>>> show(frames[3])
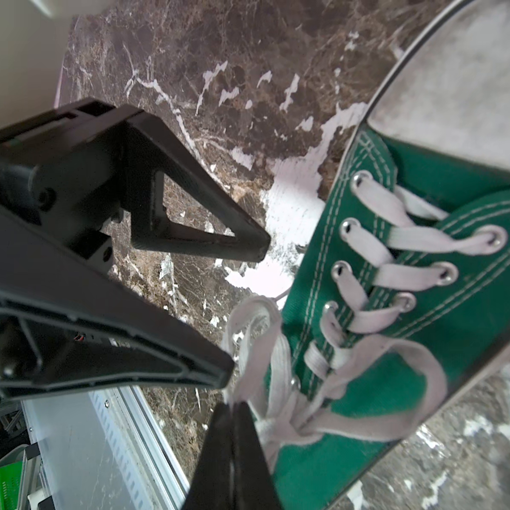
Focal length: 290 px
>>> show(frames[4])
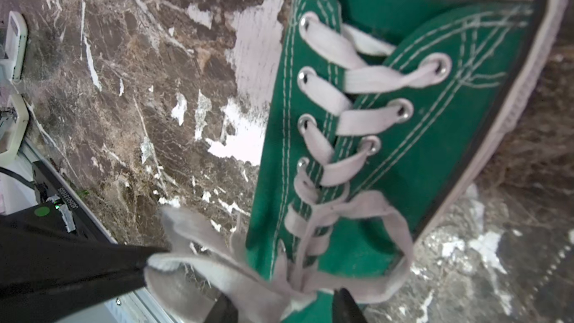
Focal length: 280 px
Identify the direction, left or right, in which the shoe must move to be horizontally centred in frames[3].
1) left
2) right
1)

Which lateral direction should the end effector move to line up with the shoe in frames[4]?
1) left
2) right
2)

